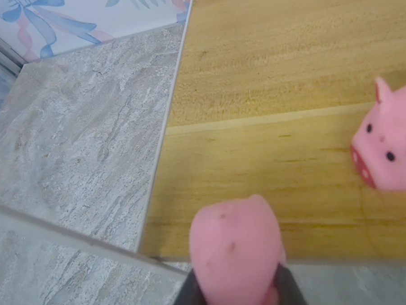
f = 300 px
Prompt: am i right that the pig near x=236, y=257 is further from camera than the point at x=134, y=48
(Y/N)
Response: N

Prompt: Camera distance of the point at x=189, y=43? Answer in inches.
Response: 7 in

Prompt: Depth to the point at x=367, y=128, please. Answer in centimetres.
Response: 10 cm

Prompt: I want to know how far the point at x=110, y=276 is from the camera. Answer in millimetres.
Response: 335 mm

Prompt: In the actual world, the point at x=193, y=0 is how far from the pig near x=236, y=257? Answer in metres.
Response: 0.17 m

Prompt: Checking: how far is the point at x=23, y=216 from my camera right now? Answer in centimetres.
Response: 9 cm

